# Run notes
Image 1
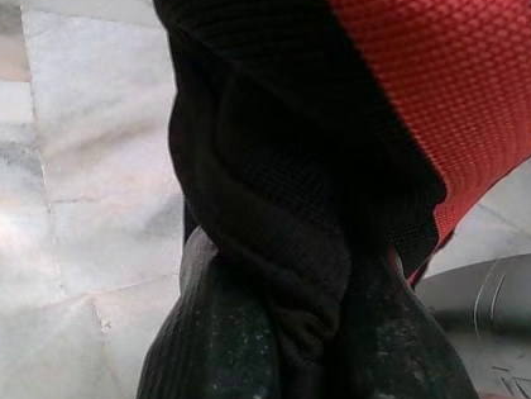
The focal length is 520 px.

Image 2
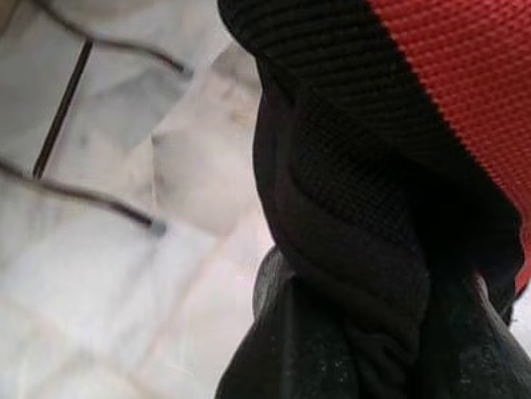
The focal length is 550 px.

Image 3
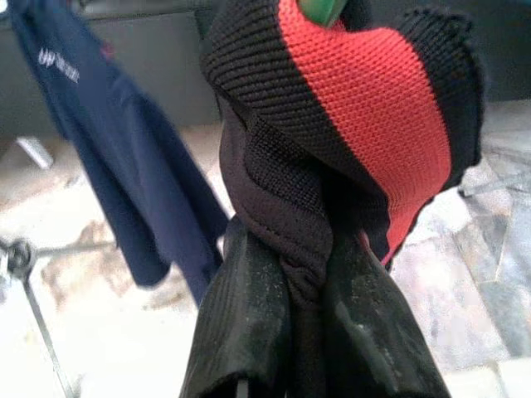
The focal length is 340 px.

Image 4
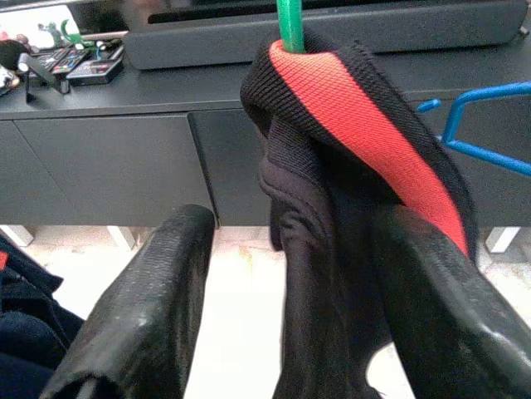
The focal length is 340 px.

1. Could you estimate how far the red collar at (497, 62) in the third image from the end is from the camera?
5cm.
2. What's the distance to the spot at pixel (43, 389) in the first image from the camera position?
I'd estimate 76cm.
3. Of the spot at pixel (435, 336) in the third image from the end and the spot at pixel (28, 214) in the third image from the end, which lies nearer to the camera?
Closer: the spot at pixel (435, 336) in the third image from the end
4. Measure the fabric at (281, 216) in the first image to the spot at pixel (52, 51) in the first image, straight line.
Approximately 118cm.
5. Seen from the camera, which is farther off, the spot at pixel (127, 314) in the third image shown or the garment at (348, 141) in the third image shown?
It's the spot at pixel (127, 314) in the third image shown.
